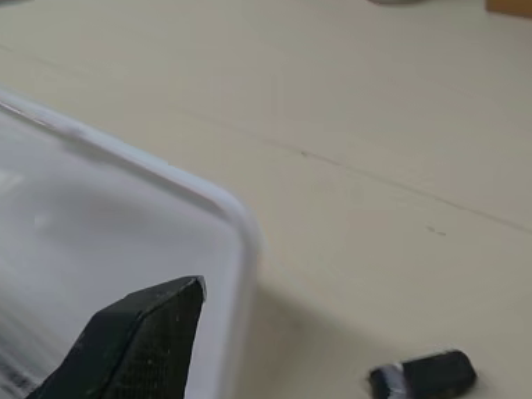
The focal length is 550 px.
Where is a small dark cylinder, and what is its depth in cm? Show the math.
Pixel: (422, 385)
Endpoints: (371, 396), (475, 373)
Span in pixels = √((475 - 371)² + (396 - 373)²) = 107 px
Physical span ≈ 4.2 cm
Distance from the camera = focal length × physical span / span in pixels = 550 × 4.2 / 107 = 21.6 cm
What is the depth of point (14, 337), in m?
0.250
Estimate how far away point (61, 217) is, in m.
0.231
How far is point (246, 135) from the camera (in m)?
0.358
